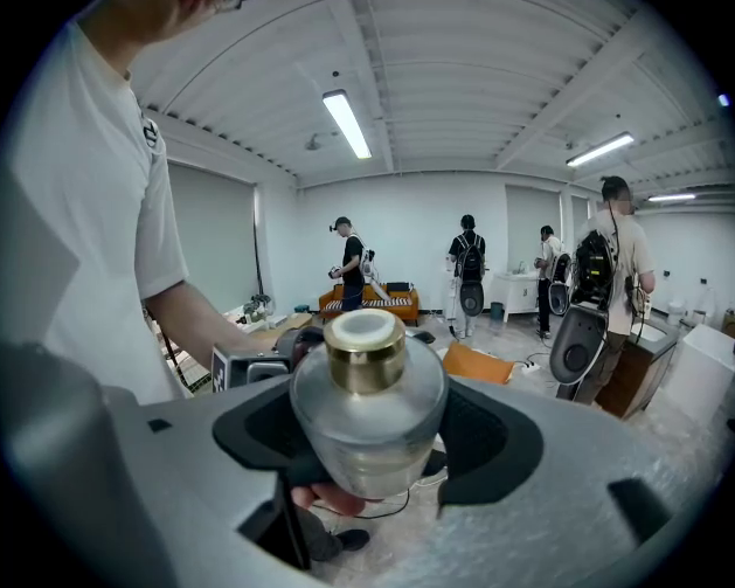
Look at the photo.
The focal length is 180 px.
[INFO] 3D dist the point at column 514, row 182 to the point at column 361, row 223 (feet): 11
[INFO] 3D dist the point at column 304, row 279 to the point at column 449, row 242 (feet): 11
[INFO] 3D dist the point at column 420, row 179 to the point at column 291, row 184 (feet): 8
[INFO] viewer distance to the point at column 361, row 223 (feet): 11
[INFO] distance from camera to the point at column 304, row 279 (feet): 13
